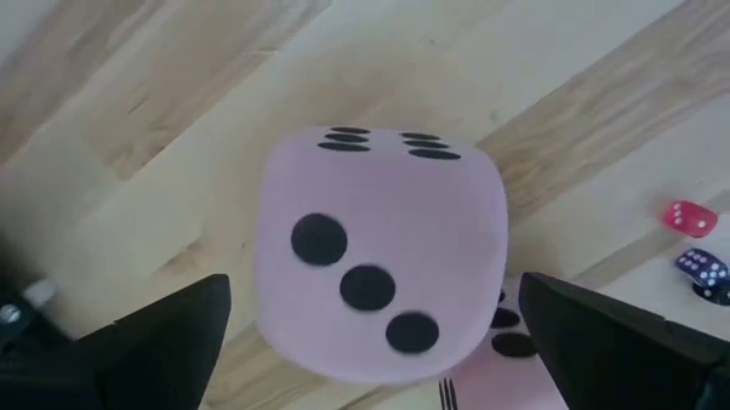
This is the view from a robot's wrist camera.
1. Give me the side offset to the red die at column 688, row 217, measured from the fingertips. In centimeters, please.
15.1 centimeters to the right
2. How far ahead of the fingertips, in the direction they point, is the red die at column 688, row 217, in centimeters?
approximately 7.5 centimeters
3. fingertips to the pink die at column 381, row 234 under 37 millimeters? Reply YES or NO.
YES
